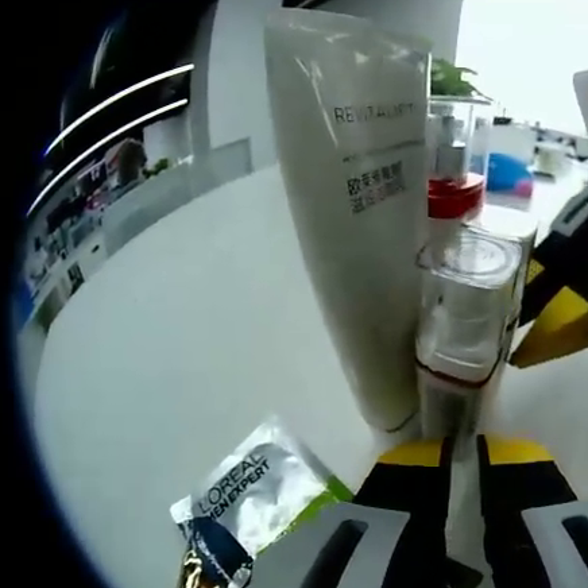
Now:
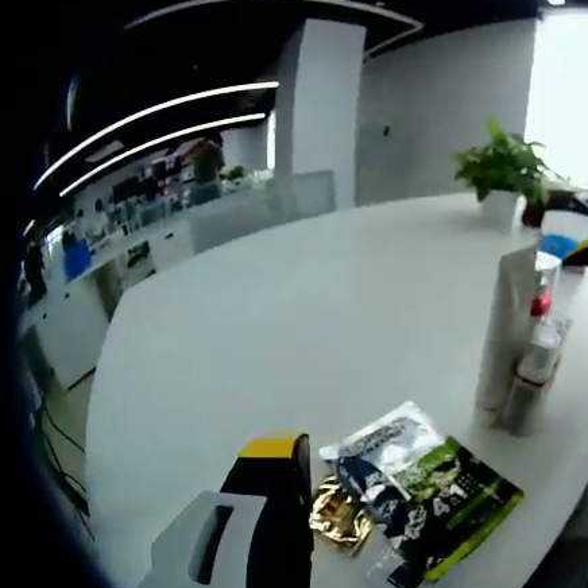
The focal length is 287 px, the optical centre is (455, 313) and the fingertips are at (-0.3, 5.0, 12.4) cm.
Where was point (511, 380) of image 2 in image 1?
[413, 375]
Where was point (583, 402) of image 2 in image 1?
[559, 391]
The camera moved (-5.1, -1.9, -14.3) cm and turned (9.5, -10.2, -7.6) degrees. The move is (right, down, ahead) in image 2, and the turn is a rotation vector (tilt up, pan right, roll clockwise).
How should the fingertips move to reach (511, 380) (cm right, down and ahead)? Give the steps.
Same point in image 1: (413, 375)
Lens distortion: small
Corrected for the turn = (413, 375) rotated by (-9.5, 10.2, 7.6) degrees = (452, 423)
Parallax in x = 452 − 511 = -59 px
Pixels from centre = 452 − 455 = -3 px
Depth = (focal length × move right − pixels from centre × move ahead) / parallax = (287 × (-5.1) − (-3) × (-14.3)) / (-59) = (-1463.7 − 42.9) / (-59) = -1506.6 / (-59) = 25.5 cm
Right of the camera ≈ 5.2 cm
Down from the camera ≈ 6.2 cm
Offset = (right, down, depth) − fingertips = (5.2, 6.2, 25.5) − (-0.3, 5.0, 12.4) = (5.5, 1.2, 13.1) cm
Between the fingers? no
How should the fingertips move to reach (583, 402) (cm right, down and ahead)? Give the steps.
Same point in image 1: (559, 391)
Lens distortion: too large to triangulate
Depth ≈ 31.3 cm
Right of the camera ≈ 15.6 cm
Down from the camera ≈ 10.8 cm
Offset = (right, down, depth) − fingertips = (15.6, 10.8, 31.3) − (-0.3, 5.0, 12.4) = (15.9, 5.8, 18.9) cm
Between the fingers? no
